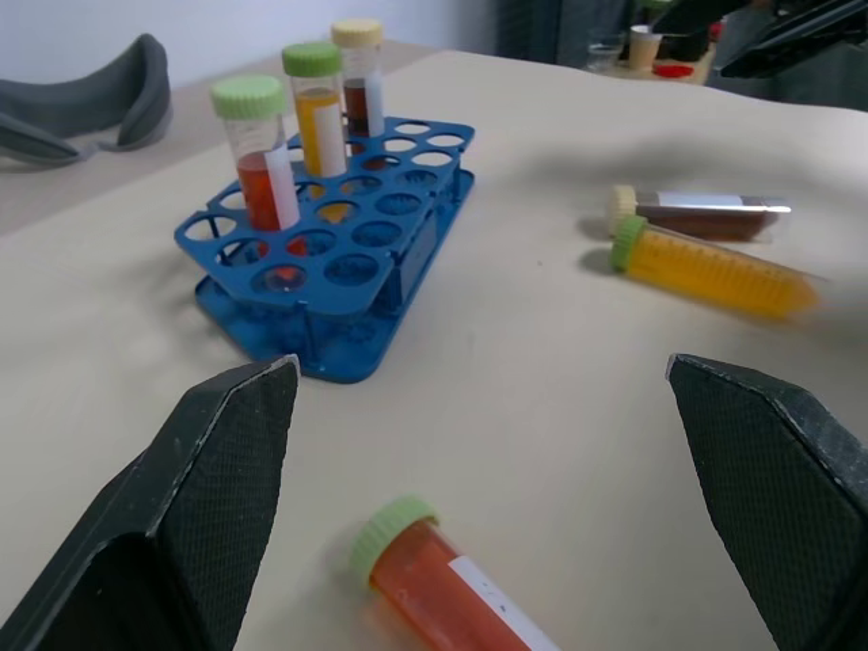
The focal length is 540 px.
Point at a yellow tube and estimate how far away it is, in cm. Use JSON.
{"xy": [685, 265], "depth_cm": 31.0}
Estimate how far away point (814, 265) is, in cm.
33.5
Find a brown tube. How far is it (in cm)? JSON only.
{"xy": [719, 217], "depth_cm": 35.1}
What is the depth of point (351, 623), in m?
0.178
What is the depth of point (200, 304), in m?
0.319
